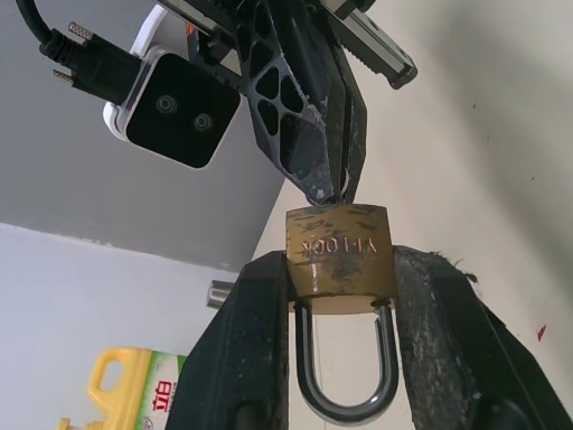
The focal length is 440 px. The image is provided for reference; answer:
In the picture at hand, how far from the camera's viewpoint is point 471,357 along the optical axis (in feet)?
0.203

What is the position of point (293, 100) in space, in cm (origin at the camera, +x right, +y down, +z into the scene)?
(0.2, -3.0, 11.4)

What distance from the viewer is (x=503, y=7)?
241 millimetres

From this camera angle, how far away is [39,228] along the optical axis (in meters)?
0.818

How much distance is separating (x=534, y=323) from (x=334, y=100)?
0.129 metres

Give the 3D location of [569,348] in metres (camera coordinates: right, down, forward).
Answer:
(0.103, 0.049, 0.154)

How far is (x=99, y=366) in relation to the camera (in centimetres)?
61.5

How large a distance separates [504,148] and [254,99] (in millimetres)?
145

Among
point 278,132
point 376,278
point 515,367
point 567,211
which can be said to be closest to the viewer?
point 515,367

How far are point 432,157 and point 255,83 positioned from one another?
179mm

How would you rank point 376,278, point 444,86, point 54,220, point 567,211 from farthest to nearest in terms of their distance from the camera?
point 54,220
point 444,86
point 567,211
point 376,278

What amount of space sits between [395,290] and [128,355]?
59.5 cm

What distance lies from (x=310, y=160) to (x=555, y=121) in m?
0.136

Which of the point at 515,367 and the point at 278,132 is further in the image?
the point at 278,132

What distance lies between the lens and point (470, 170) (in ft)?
0.775

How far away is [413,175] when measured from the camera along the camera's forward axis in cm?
29.3

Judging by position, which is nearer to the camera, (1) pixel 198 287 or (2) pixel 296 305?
(2) pixel 296 305

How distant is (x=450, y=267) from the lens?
0.265ft

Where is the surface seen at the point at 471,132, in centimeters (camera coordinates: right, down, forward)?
(10.4, -4.6, 24.3)

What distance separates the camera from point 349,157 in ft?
0.361

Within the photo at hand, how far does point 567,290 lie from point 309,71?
0.129 m

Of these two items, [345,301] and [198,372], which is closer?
[198,372]

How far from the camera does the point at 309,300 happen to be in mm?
93
